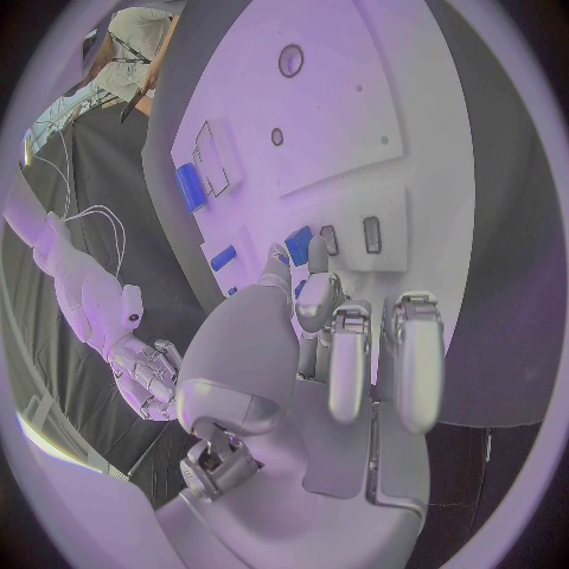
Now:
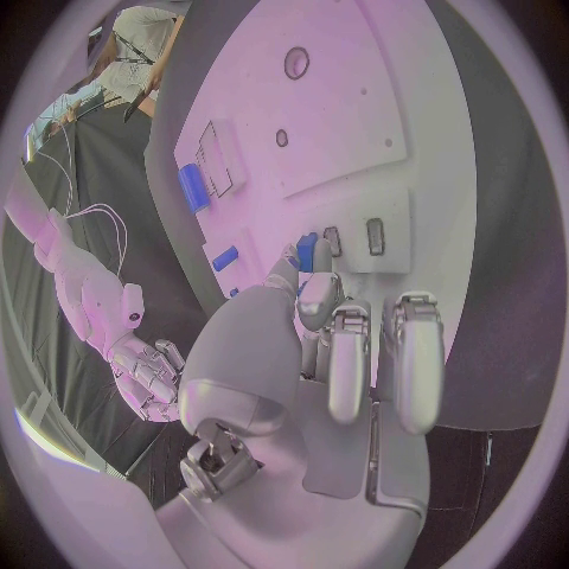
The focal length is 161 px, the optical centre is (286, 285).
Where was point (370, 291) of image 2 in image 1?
[368, 289]
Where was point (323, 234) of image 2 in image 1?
[319, 232]
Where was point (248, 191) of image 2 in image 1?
[244, 190]
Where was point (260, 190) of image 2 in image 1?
[256, 189]
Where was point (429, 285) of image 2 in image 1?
[428, 283]
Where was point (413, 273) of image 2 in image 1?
[410, 271]
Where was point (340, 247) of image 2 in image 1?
[337, 245]
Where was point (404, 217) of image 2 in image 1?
[401, 215]
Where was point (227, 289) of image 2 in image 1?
[225, 288]
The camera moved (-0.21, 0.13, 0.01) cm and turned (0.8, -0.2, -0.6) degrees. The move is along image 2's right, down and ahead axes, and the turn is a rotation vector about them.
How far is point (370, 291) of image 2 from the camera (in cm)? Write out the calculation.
Match in image 1: (368, 289)
Lens distortion: too large to triangulate
Estimated depth ≈ 13.9 cm
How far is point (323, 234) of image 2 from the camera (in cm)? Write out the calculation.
Match in image 1: (319, 232)
Lens distortion: too large to triangulate
Estimated depth ≈ 13.6 cm
